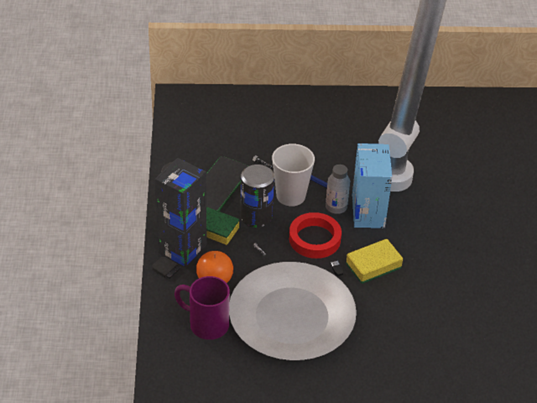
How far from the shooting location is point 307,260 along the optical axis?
7.849 ft

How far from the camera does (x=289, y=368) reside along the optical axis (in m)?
2.201

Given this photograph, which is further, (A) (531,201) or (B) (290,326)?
(A) (531,201)

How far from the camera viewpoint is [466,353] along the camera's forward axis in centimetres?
224.0

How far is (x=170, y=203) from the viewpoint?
226.8cm

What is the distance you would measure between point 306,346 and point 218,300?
0.188 meters

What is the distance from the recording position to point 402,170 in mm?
2520

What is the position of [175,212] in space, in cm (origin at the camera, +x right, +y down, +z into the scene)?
(-17.6, 2.1, 227.7)

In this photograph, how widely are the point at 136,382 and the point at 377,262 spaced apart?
53.2cm

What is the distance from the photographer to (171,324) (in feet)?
7.435

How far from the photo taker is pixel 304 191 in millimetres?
2476

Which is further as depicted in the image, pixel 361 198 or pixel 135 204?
pixel 135 204

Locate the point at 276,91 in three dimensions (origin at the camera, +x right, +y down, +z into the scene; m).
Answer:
(0.018, -0.252, 2.760)

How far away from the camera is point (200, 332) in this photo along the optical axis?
2233 millimetres

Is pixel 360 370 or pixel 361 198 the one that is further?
pixel 361 198

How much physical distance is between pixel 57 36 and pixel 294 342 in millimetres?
2349

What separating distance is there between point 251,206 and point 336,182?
0.182m

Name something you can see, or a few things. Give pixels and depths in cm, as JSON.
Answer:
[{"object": "can", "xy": [257, 196], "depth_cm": 238.3}]
